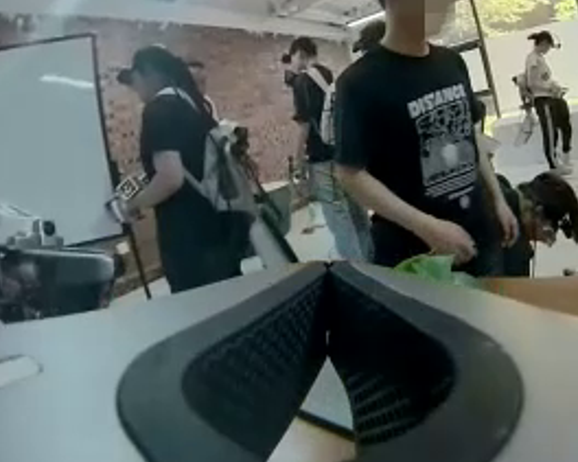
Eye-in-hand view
point (193, 14) distance from viewpoint ... 10 feet
point (132, 1) distance from viewpoint ... 8 feet
point (511, 110) distance from viewpoint ... 13 feet
